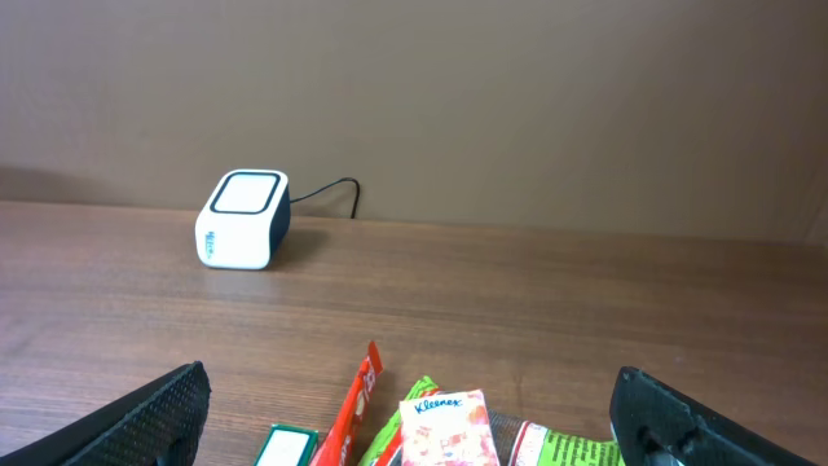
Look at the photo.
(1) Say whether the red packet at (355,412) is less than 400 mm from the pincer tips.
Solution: yes
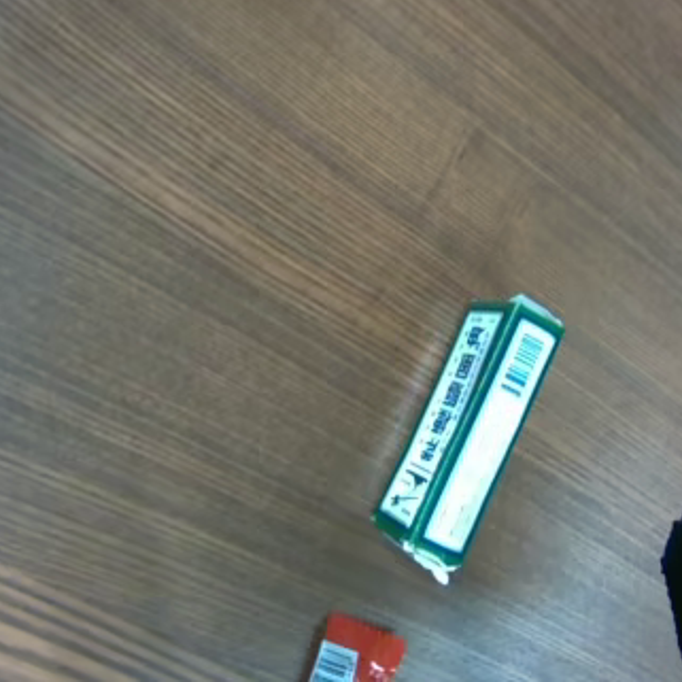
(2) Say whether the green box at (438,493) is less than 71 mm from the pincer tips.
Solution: no
